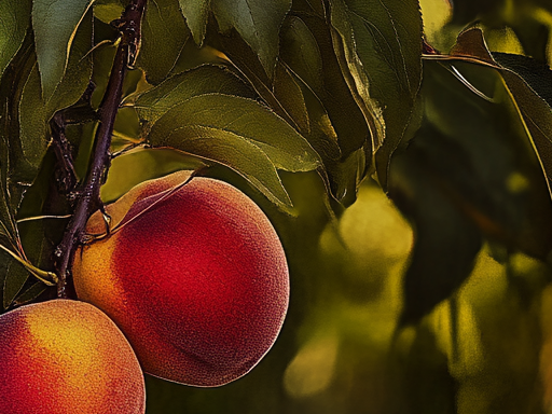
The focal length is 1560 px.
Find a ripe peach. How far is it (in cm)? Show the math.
Location: (188, 278)
Edge pixels: (115, 203), (263, 355)
Apparent size = √((263 - 115)² + (355 - 203)²) = 212 px
Physical size ≈ 6.8 cm
Distance from the camera = focal length × physical size / apparent size = 1560 × 6.8 / 212 = 50.0 cm
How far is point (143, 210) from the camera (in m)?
0.51
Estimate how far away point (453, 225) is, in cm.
66.7
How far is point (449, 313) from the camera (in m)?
0.66
